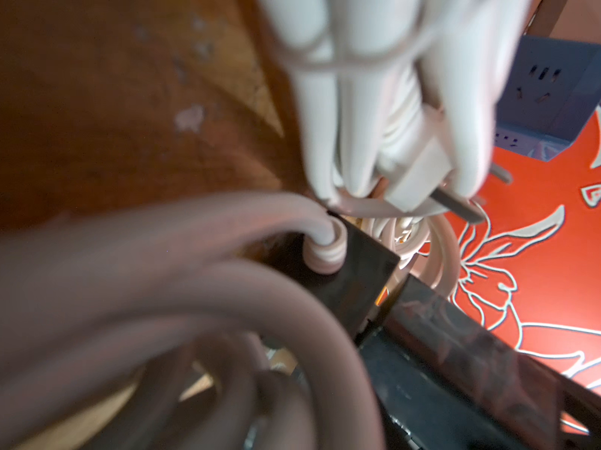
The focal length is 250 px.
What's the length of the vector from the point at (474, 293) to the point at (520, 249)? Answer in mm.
Roughly 125 mm in a straight line.
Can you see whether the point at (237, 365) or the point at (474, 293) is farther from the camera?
The point at (474, 293) is deeper.
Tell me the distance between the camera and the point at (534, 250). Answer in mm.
It's 517 mm away.
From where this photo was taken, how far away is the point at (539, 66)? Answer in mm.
Close to 185 mm.
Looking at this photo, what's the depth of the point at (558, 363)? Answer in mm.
Somewhere near 530 mm.
